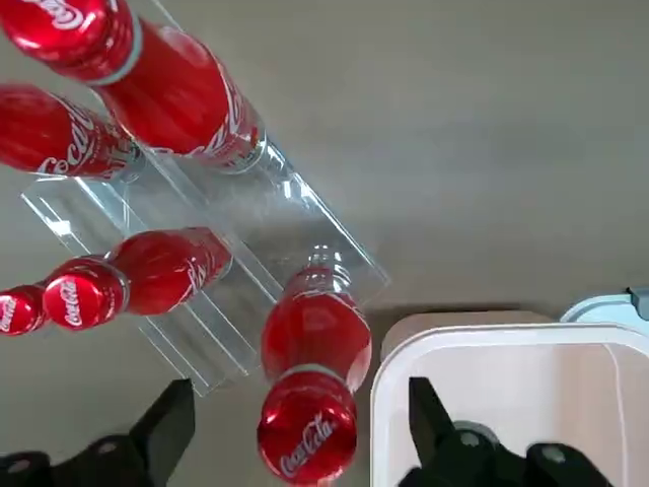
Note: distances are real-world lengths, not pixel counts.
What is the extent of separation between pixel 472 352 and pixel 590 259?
165 millimetres

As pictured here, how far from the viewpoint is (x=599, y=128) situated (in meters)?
0.411

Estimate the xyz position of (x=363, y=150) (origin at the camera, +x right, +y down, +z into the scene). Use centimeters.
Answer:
(4.0, -10.1, 41.8)

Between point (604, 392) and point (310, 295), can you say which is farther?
point (604, 392)

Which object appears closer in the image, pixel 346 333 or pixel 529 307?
pixel 346 333

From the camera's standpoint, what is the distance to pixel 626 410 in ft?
1.106

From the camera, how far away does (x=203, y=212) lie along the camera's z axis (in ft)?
1.405

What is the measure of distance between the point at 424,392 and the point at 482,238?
0.336 meters

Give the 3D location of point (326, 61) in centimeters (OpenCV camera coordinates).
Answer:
(0.0, -19.3, 40.9)

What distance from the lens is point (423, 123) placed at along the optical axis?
0.414 meters

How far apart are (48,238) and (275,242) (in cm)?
25.6

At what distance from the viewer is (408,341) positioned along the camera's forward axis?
299mm

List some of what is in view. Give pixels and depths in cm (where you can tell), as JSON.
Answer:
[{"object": "clear rack", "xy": [208, 336]}, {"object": "capped bottle", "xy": [315, 407], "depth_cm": 10.8}]

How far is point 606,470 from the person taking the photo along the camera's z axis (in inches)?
14.36

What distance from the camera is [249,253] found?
433 millimetres

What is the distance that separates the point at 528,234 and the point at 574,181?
74 mm

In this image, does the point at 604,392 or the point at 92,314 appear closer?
the point at 92,314

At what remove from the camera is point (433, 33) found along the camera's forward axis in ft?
1.326
